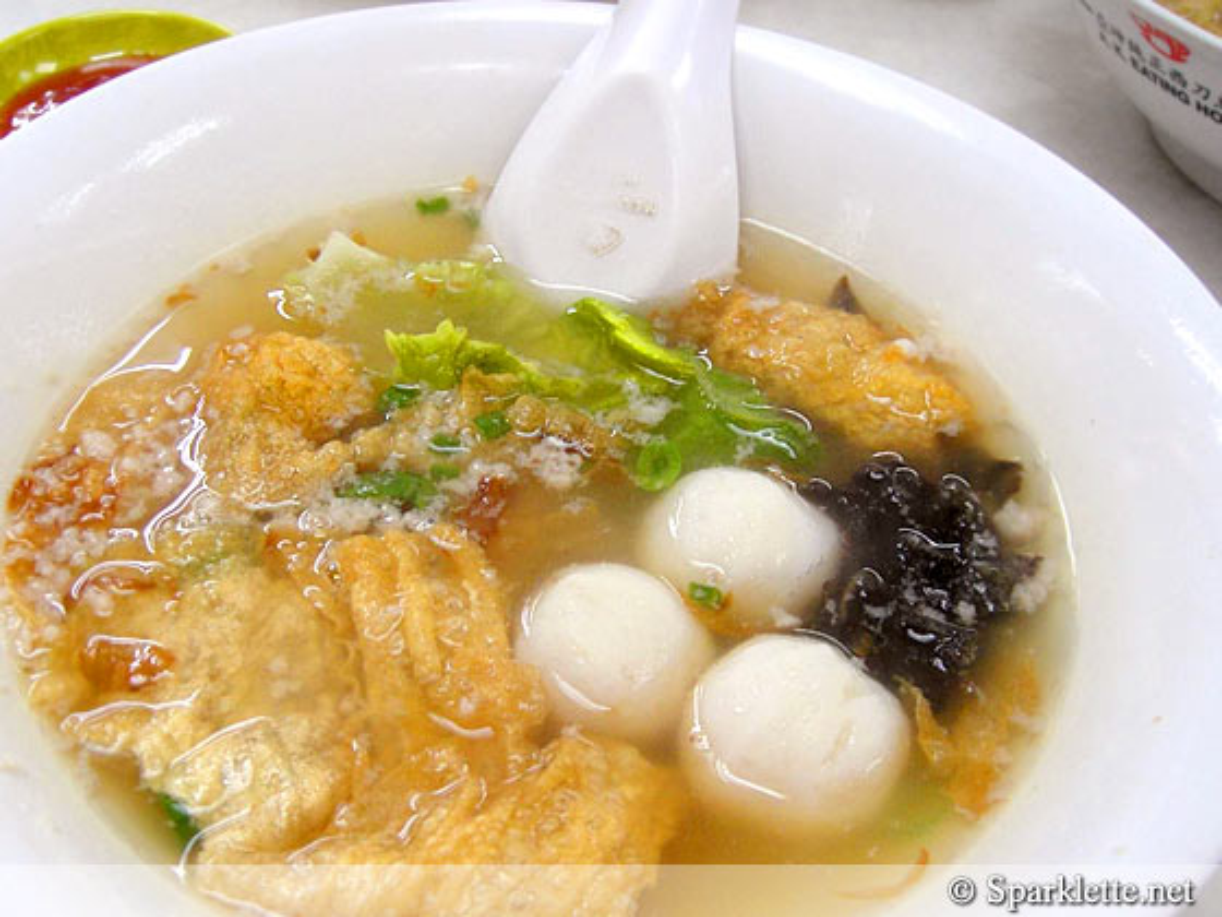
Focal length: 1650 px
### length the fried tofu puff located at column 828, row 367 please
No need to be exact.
2in.

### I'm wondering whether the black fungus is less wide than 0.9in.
No.

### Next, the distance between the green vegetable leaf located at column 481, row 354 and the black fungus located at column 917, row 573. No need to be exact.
3in.

